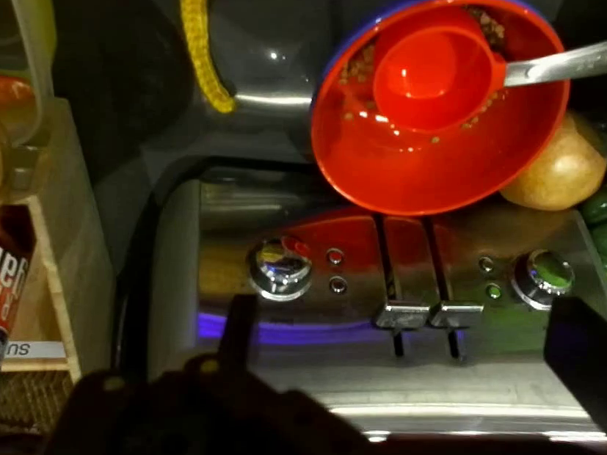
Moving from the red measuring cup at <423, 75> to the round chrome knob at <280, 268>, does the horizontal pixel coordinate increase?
No.

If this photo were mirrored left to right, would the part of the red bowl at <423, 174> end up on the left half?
Yes.

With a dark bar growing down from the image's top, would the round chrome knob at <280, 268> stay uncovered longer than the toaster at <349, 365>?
No.

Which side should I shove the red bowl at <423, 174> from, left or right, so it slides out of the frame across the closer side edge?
Left.

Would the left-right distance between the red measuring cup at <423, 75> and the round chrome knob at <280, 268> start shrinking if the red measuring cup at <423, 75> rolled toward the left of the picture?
Yes.

